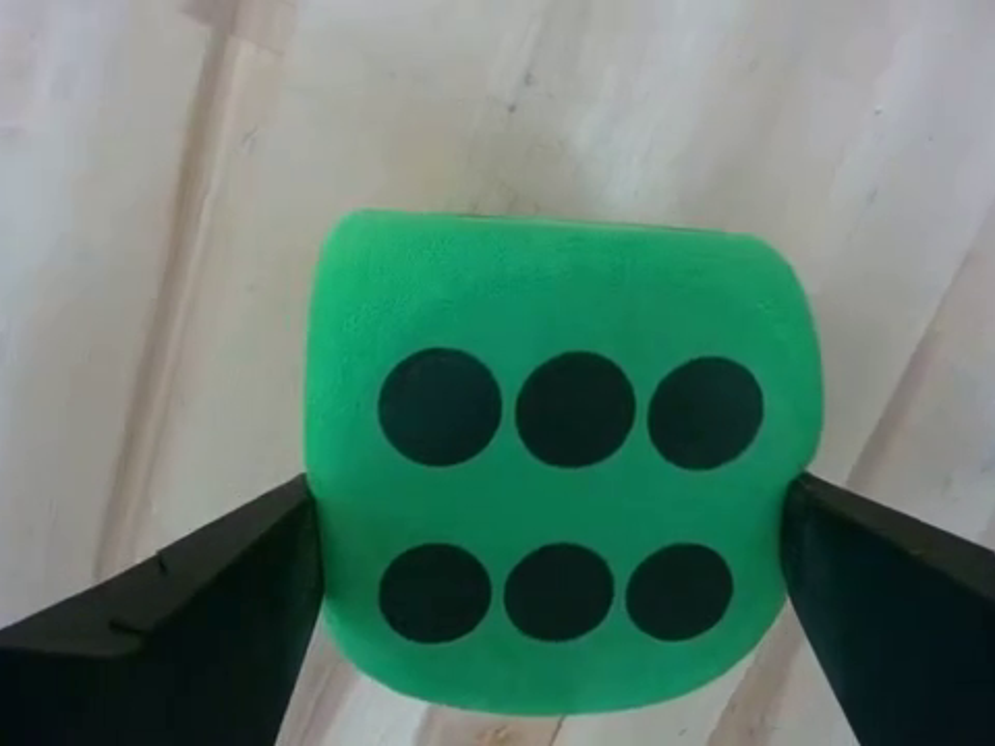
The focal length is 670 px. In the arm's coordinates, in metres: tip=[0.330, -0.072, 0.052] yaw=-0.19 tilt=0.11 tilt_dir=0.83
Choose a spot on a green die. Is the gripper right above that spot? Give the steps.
Green die: pixel (564, 365)
Spot straight below the gripper: (557, 495)
Error right in the picture ≈ -0.001 m
Error up in the picture ≈ 0.025 m
Picture right, in the arm's axes = (cos(yaw), sin(yaw)) = (cos(-0.19), sin(-0.19)) = (0.982, -0.189)
Picture up, in the arm's axes = (-sin(yaw), cos(yaw)) = (0.189, 0.982)
Move = error right × picture right + error up × picture up = -0.001 × (0.982, -0.189) + 0.025 × (0.189, 0.982) = (0.004, 0.025) m
Target = tip + move = (0.330, -0.072) + (0.004, 0.025) = (0.334, -0.047) m
Distance to move = √(0.004² + 0.025²) = 0.025 m
Lined up (within 0.02 m)? 0.025 ≥ 0.02, so no
